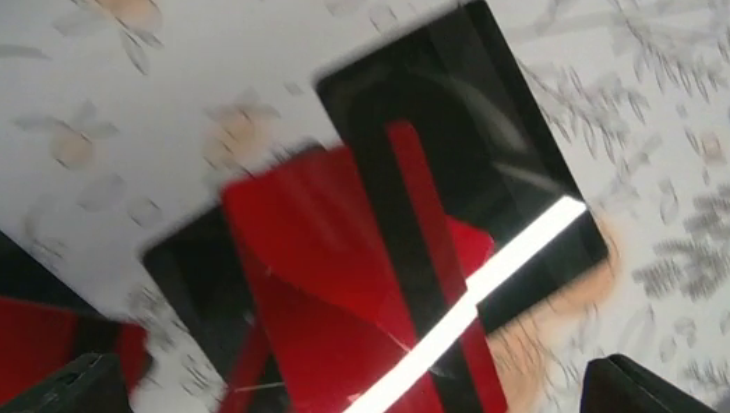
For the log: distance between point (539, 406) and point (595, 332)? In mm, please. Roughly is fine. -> 27 mm
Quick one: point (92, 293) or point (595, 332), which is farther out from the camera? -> Point (595, 332)
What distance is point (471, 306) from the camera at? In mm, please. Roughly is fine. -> 169 mm
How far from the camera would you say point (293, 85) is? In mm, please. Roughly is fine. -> 154 mm
